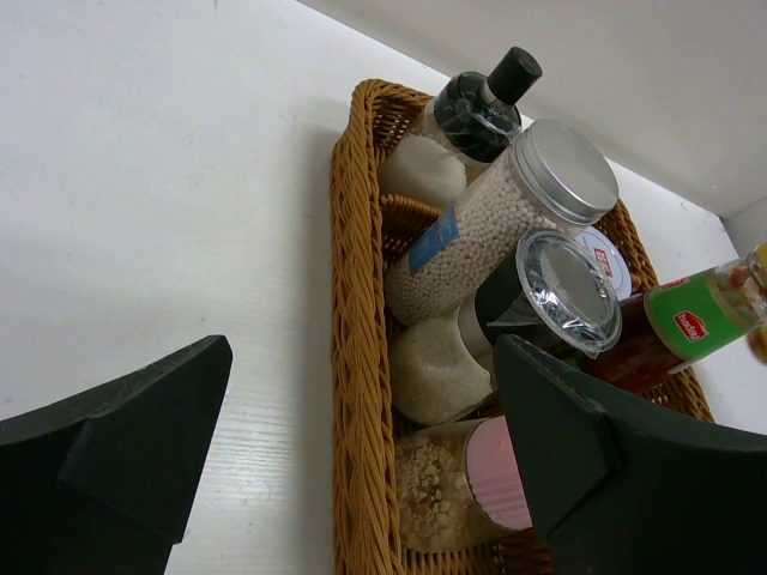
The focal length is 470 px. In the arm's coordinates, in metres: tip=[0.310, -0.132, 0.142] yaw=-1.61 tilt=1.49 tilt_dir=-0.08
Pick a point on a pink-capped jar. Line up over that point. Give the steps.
Pink-capped jar: at (459, 485)
Spot straight below the gripper: (246, 449)
Gap right in the image ≈ 0.079 m
Gap up in the image ≈ -0.024 m
Image right, in the arm's axes = (cos(yaw), sin(yaw)) = (cos(-1.61), sin(-1.61)) = (-0.039, -0.999)
Image up, in the arm's axes = (-sin(yaw), cos(yaw)) = (0.999, -0.039)
Move = gap right × image right + gap up × image up = 0.079 × (-0.039, -0.999) + (-0.024) × (0.999, -0.039) = (-0.027, -0.078) m
Goal = tip + move = (0.310, -0.132) + (-0.027, -0.078) = (0.283, -0.210) m
Length of the move = √((-0.027)² + (-0.078)²) = 0.083 m
Lined up to begin with (within 0.02 m)? 0.083 ≥ 0.02, so no
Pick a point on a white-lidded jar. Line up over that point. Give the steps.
White-lidded jar: at (553, 182)
Spot straight below the gripper: (246, 449)
Gap right in the image ≈ 0.082 m
Gap up in the image ≈ 0.090 m
Image right, in the arm's axes = (cos(yaw), sin(yaw)) = (cos(-1.61), sin(-1.61)) = (-0.039, -0.999)
Image up, in the arm's axes = (-sin(yaw), cos(yaw)) = (0.999, -0.039)
Move = gap right × image right + gap up × image up = 0.082 × (-0.039, -0.999) + 0.090 × (0.999, -0.039) = (0.087, -0.085) m
Goal = tip + move = (0.310, -0.132) + (0.087, -0.085) = (0.397, -0.217) m
Length of the move = √(0.087² + (-0.085)²) = 0.122 m
Lined up to begin with (within 0.02 m)? 0.122 ≥ 0.02, so no
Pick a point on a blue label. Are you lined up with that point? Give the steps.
Blue label: at (444, 230)
Spot straight below the gripper: (246, 449)
Gap right in the image ≈ 0.073 m
Gap up in the image ≈ 0.112 m
Image right, in the arm's axes = (cos(yaw), sin(yaw)) = (cos(-1.61), sin(-1.61)) = (-0.039, -0.999)
Image up, in the arm's axes = (-sin(yaw), cos(yaw)) = (0.999, -0.039)
Move = gap right × image right + gap up × image up = 0.073 × (-0.039, -0.999) + 0.112 × (0.999, -0.039) = (0.109, -0.077) m
Goal = tip + move = (0.310, -0.132) + (0.109, -0.077) = (0.419, -0.209) m
Length of the move = √(0.109² + (-0.077)²) = 0.133 m
Lined up (within 0.02 m)? 0.133 ≥ 0.02, so no
